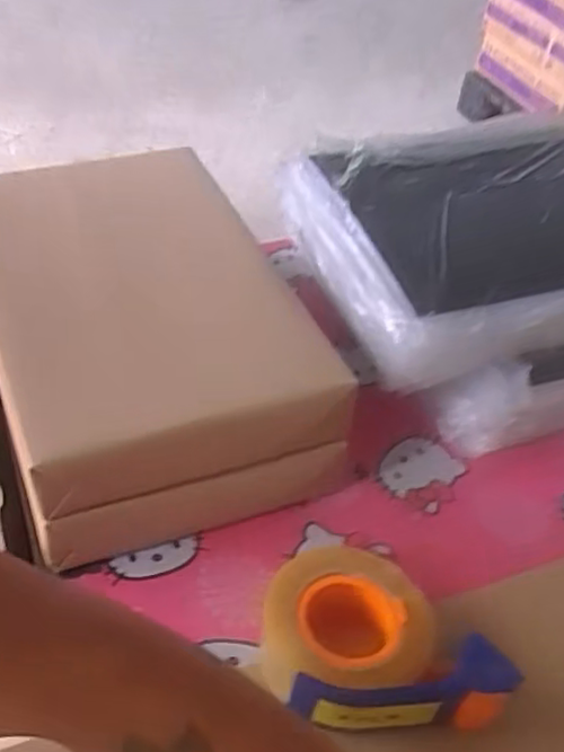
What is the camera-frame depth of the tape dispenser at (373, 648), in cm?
54.8
